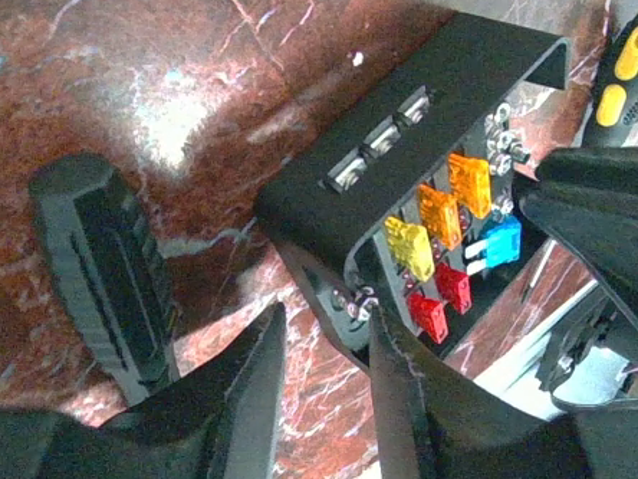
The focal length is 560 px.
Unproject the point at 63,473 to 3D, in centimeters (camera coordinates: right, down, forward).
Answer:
(-1.7, 1.6, 3.8)

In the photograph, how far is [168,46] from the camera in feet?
0.34

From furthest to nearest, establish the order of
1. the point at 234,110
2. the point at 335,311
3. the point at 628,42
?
the point at 628,42
the point at 335,311
the point at 234,110

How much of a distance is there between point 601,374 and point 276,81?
612 millimetres

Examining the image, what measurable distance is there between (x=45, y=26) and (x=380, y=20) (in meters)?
0.08

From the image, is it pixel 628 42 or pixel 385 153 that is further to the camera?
pixel 628 42

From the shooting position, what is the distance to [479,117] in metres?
0.13

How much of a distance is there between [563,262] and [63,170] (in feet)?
1.03

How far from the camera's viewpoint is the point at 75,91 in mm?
97

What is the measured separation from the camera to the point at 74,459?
1.55 inches

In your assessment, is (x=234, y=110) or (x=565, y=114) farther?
(x=565, y=114)

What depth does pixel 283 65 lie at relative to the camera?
0.12 m

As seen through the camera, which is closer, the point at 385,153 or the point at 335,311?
the point at 385,153

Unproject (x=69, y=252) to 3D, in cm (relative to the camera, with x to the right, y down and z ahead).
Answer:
(-4.2, 0.2, 9.4)

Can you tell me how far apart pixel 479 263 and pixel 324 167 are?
0.244 feet

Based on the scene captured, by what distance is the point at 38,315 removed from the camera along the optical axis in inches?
4.41

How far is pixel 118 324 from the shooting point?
0.349 ft

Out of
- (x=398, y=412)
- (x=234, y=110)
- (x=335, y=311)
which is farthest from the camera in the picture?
(x=335, y=311)

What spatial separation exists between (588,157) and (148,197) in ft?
0.41

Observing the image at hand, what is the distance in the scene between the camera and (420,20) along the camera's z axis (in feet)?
0.49

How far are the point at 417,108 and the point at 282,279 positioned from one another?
2.35 inches

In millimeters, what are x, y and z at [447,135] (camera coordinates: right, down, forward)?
(29, -24, 128)

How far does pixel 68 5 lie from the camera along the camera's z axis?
90 millimetres
